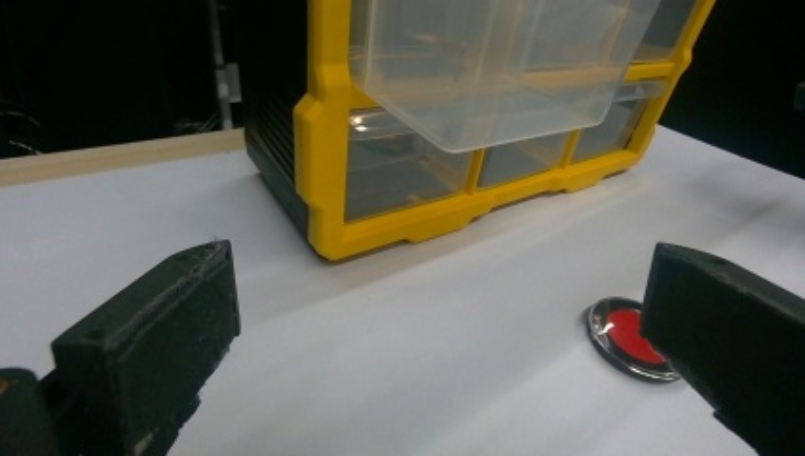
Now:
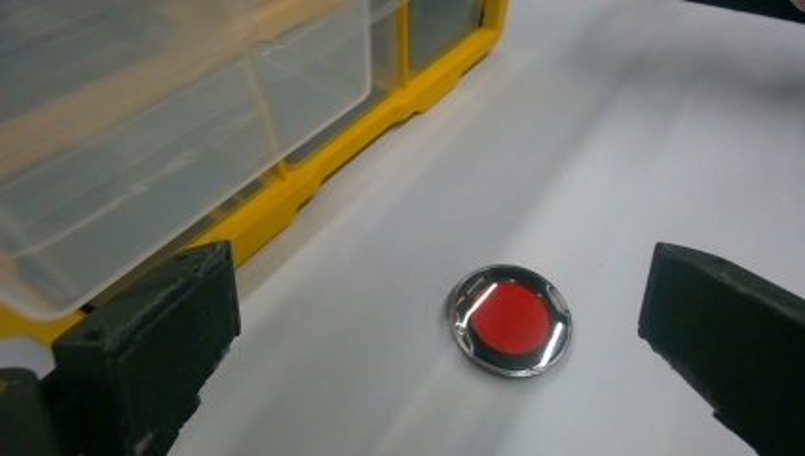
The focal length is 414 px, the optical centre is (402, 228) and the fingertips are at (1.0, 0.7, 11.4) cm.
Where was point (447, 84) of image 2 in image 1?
[593, 178]
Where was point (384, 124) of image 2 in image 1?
[543, 187]
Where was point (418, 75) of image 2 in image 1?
[575, 163]
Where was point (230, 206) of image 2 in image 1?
[427, 198]
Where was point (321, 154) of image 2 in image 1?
[500, 188]
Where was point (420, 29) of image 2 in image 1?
[587, 137]
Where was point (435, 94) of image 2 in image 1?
[583, 182]
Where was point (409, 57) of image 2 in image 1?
[574, 151]
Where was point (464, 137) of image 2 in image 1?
[602, 217]
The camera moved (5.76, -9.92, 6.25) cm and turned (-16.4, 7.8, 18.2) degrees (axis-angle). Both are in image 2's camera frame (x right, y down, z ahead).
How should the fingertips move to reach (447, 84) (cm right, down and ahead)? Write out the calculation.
Match in image 1: (593, 178)
Lens distortion: small
Without the rotation = (593, 178) rotated by (16.4, -7.8, -18.2) degrees = (499, 4)
Parallax in y = 4 − 84 = -80 px
Pixels from centre = 4 − 228 = -224 px
Depth = (focal length × move down − pixels from centre × move ahead) ÷ parallax = (414 × (-9.92) − (-224) × 6.25) ÷ (-80) = (-4106.88 − (-1400)) ÷ (-80) = -2706.88 ÷ (-80) = 33.8 cm
Right of the camera = (x − centre x) × depth ÷ focal length = (447 − 402) × 33.8 ÷ 414 = 3.7 cm
Down from the camera = (y − centre y) × depth ÷ focal length = (84 − 228) × 33.8 ÷ 414 = -11.8 cm
From the fingertips = (right, down, depth) − fingertips = (3.7, -11.8, 33.8) − (1.0, 0.7, 11.4) = (2.7, -12.5, 22.4) cm
Would closing now pinch that exact spot? no
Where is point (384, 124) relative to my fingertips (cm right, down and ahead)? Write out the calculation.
Match in image 1: (543, 187)
Lens distortion: small
Without the rotation = (543, 187) rotated by (16.4, -7.8, -18.2) degrees = (452, 29)
Parallax in y = 29 − 124 = -95 px
Pixels from centre = 29 − 228 = -199 px
Depth = (focal length × move down − pixels from centre × move ahead) ÷ parallax = (414 × (-9.92) − (-199) × 6.25) ÷ (-95) = (-4106.88 − (-1243.75)) ÷ (-95) = -2863.13 ÷ (-95) = 30.1 cm
Right of the camera = (x − centre x) × depth ÷ focal length = (384 − 402) × 30.1 ÷ 414 = -1.3 cm
Down from the camera = (y − centre y) × depth ÷ focal length = (124 − 228) × 30.1 ÷ 414 = -7.6 cm
From the fingertips = (right, down, depth) − fingertips = (-1.3, -7.6, 30.1) − (1.0, 0.7, 11.4) = (-2.3, -8.3, 18.7) cm
Would closing now pinch that exact spot? no
